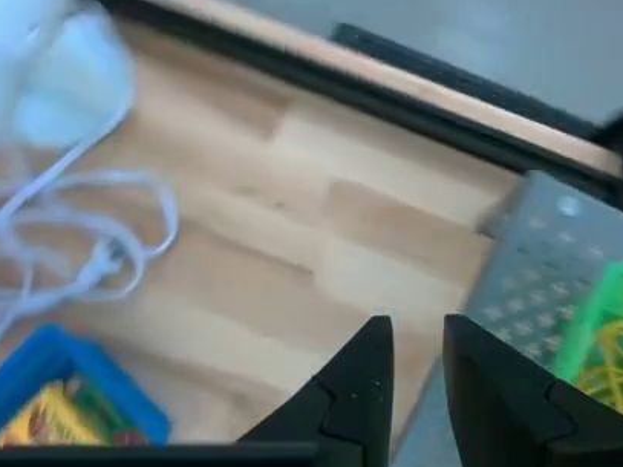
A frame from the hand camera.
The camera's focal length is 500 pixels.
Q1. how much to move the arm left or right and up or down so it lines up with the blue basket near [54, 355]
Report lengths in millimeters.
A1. Left 231 mm, down 122 mm

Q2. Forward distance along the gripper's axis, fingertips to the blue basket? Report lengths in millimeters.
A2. 193 mm

